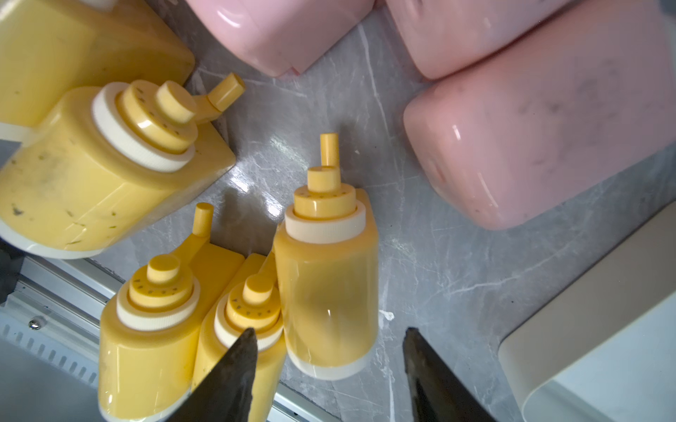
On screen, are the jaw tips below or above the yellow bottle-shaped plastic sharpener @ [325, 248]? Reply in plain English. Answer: The jaw tips appear below the yellow bottle-shaped plastic sharpener @ [325, 248] in the image.
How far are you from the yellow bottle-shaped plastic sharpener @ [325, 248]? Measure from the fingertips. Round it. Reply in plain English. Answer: The gap from the gripper tips to the yellow bottle-shaped plastic sharpener @ [325, 248] is around 4 cm.
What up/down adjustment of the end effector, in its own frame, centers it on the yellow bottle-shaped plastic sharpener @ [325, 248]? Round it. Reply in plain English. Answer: For the arm to point straight at the yellow bottle-shaped plastic sharpener @ [325, 248], its up/down shift in the gripper's own frame is 3 cm up.
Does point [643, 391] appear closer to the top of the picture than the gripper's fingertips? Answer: No.
